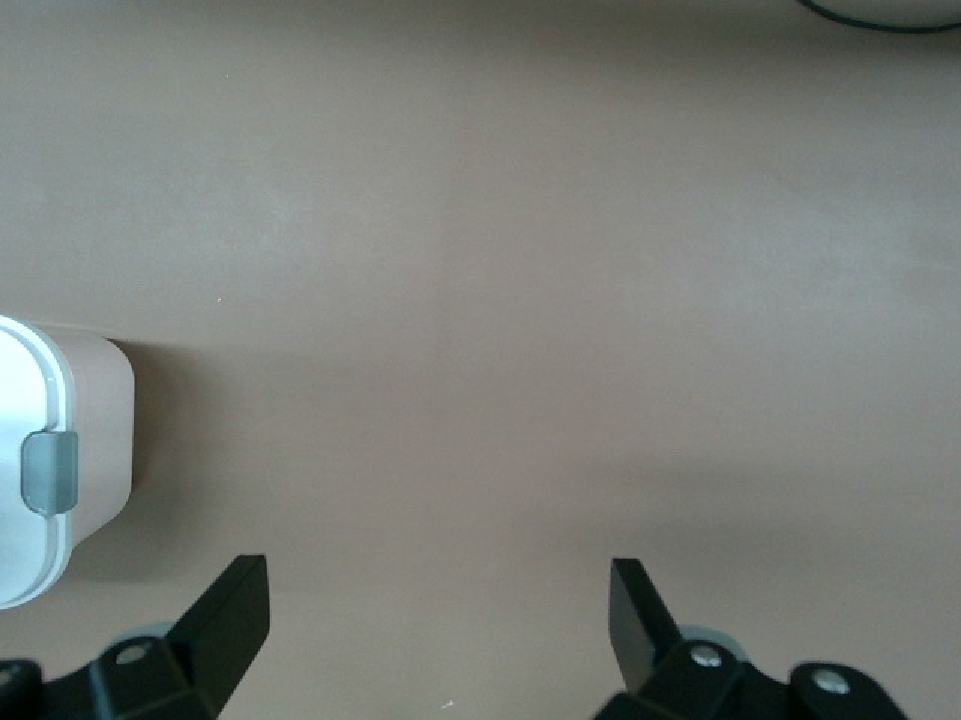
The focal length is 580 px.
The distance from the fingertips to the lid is 0.43m.
